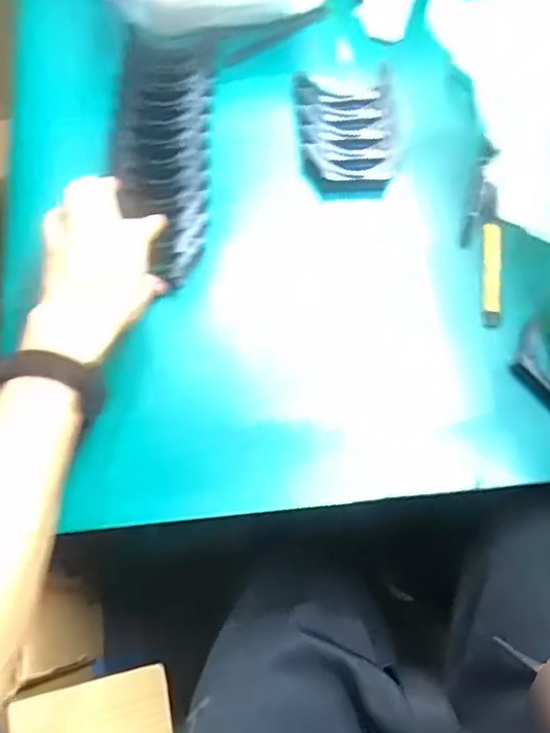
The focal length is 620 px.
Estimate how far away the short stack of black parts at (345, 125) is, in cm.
58.7
